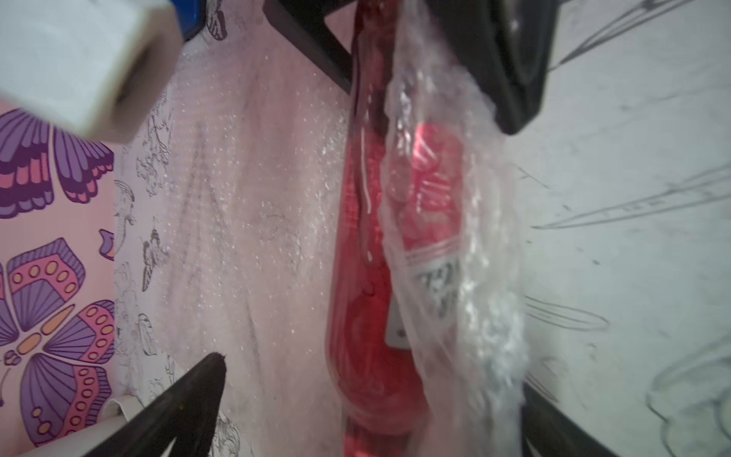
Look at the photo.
What distance is point x=639, y=195 from the camera at, in inches? 3.7 in
What is the Euclidean distance between point x=568, y=287 and point x=630, y=229, in inches? 1.1 in
Is it the case that point x=288, y=205 lies farther from the camera than point x=527, y=73? True or false? true
Point x=192, y=231 vs point x=555, y=412, which is nearer the lens? point x=555, y=412
Quick sanity check: point x=630, y=229 more than 9.1 in out from the camera? True or false? false
Is point x=568, y=287 more than 2.7 in from where the picture was taken? True or false? true
